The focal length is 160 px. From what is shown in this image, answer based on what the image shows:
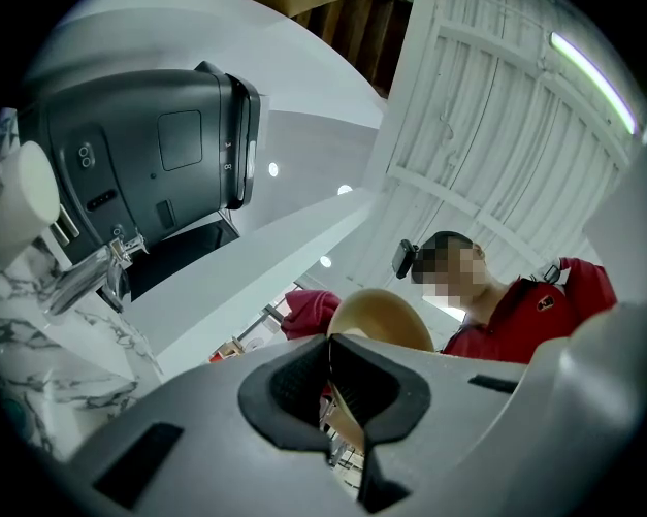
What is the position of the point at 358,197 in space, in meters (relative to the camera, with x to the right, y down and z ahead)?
(0.313, -0.546, 1.322)

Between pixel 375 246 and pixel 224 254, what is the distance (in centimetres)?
199.8

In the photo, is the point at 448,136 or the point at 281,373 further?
the point at 448,136

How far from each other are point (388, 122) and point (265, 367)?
1818 mm

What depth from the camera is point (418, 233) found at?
5.748ft

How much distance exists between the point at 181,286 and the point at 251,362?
0.561 m

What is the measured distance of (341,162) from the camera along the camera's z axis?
247.4 cm

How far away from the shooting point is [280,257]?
0.597 meters

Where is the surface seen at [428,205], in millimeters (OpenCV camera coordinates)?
(1200, -603, 1529)

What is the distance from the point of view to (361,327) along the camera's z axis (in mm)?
145

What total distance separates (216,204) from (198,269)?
26.2 cm

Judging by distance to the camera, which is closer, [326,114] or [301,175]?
[326,114]

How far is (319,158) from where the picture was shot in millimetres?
2643

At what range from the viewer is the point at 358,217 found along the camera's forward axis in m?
1.225

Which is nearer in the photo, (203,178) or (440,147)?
(203,178)

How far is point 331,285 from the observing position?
3.076 meters

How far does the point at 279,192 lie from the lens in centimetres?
364.7

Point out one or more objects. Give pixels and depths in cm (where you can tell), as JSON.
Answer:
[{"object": "bowl", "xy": [390, 311], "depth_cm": 14.3}, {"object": "white cup", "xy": [24, 197]}, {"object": "dark grey coffee machine", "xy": [149, 152]}, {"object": "marbled counter", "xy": [55, 337]}]
